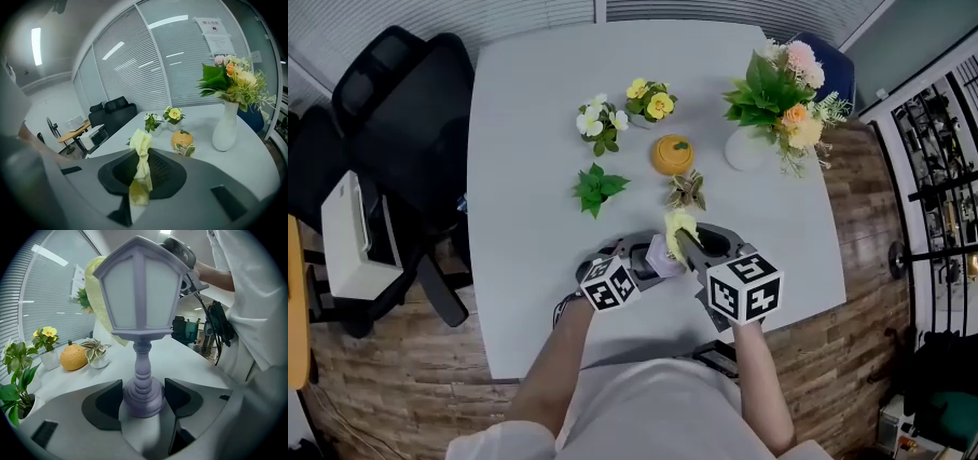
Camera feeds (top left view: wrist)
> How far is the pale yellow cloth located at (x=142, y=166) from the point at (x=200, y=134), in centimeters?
roughly 37.0cm
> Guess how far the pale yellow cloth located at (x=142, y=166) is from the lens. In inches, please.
I'd estimate 3.7in.
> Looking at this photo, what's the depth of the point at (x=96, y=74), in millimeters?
1130mm.
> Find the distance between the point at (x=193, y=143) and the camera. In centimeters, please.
Approximately 26.8cm.
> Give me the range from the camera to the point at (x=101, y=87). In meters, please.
It's about 1.207m away.
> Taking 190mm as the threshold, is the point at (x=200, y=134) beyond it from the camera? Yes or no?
Yes
